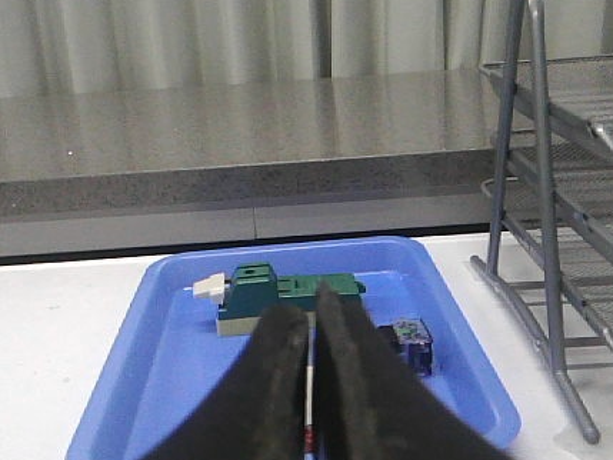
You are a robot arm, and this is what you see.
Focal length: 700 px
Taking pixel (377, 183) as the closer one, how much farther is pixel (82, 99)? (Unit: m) 0.51 meters.
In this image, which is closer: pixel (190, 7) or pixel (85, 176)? Pixel (85, 176).
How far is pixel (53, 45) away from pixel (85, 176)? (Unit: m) 0.70 meters.
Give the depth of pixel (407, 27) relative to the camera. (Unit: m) 1.27 meters.
